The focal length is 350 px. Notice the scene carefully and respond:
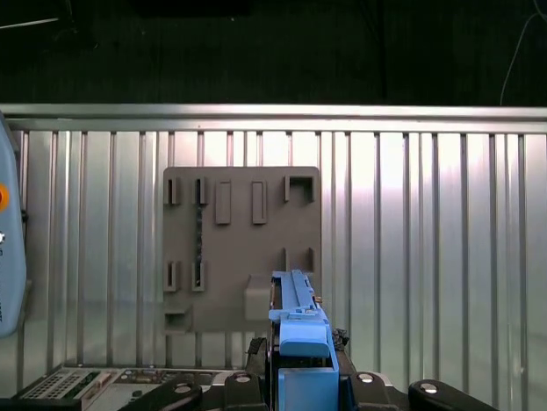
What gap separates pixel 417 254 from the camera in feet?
1.52

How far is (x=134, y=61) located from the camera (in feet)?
4.19

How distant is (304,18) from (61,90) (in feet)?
3.06

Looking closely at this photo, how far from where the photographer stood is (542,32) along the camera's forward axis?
1306 millimetres

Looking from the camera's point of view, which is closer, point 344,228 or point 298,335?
point 298,335

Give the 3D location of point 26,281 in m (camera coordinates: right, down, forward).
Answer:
(-0.310, 0.096, 0.433)

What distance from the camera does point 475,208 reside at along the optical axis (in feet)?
1.53

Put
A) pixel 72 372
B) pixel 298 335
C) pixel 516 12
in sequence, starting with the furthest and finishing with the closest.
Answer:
pixel 516 12
pixel 72 372
pixel 298 335

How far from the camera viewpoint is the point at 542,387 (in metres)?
0.46

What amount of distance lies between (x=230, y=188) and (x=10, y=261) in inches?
11.09

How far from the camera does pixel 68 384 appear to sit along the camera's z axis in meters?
0.40

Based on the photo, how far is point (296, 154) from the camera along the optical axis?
46.8cm

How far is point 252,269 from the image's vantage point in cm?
45.2

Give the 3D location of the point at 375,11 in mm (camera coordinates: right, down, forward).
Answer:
(380, -723, 1293)

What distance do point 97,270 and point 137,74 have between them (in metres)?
1.03

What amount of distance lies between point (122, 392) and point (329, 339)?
354 millimetres

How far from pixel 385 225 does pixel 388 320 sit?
0.420 ft

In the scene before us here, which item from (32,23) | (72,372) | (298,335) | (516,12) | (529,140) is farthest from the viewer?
(516,12)

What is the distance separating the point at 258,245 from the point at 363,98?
993mm

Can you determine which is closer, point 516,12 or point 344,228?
point 344,228

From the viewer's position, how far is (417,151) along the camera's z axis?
18.50 inches

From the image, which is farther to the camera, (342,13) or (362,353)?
(342,13)

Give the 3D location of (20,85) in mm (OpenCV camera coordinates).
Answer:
(-924, -438, 1264)
